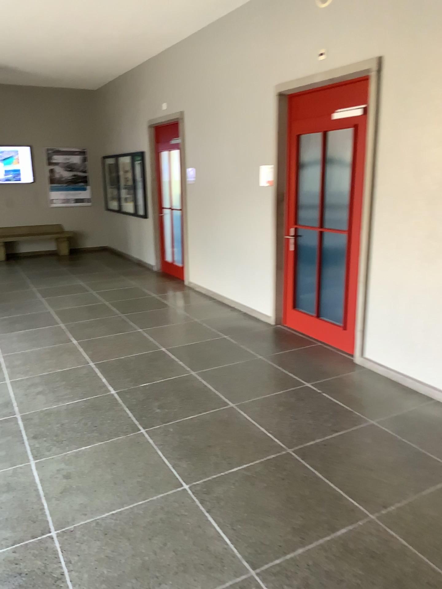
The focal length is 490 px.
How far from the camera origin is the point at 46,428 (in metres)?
3.23

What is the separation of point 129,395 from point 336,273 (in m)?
2.21

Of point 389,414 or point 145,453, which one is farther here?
point 389,414

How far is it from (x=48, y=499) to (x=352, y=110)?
3.65 meters

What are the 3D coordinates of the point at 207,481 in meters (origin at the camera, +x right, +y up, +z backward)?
(-0.07, -1.05, -2.66)

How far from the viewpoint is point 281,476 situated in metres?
2.69

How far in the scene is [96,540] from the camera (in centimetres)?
224

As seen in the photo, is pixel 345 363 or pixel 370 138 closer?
pixel 370 138

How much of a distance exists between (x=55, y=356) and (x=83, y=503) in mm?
2227

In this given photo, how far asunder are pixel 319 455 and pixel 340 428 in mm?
367

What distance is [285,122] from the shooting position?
15.4ft

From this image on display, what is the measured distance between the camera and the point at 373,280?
158 inches

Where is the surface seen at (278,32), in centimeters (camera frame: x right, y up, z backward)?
(55, 240, -458)

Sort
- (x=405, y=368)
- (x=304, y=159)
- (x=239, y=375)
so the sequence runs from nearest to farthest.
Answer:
(x=405, y=368)
(x=239, y=375)
(x=304, y=159)

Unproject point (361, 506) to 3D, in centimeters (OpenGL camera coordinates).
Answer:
(71, -109, -243)

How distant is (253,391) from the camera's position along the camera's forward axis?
374 cm

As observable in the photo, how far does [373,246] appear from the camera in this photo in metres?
3.98

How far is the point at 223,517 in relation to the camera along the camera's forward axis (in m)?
2.38

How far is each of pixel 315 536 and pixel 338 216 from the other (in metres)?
2.97

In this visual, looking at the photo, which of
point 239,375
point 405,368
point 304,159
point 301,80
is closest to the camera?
point 405,368

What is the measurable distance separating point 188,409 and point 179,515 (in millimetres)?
1097

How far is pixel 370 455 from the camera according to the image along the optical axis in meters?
2.86

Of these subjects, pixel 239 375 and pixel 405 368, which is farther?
pixel 239 375
